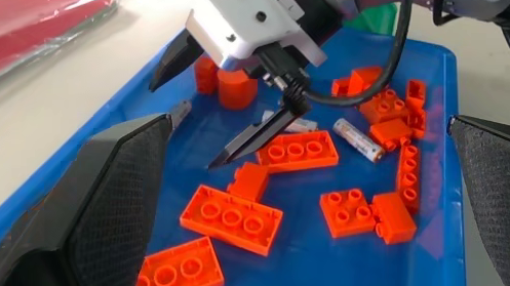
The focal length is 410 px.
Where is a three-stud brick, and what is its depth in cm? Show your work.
Position in the image: (297, 152)
Endpoints: (258, 156), (333, 147)
Span in pixels = √((333 − 258)² + (156 − 147)²) = 76 px
Real span ≈ 5.7 cm
Depth = focal length × real span ÷ span in pixels = 410 × 5.7 ÷ 76 = 30.8 cm
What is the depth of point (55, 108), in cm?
36.2
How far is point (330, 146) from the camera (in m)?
0.304
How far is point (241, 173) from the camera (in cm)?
28.2
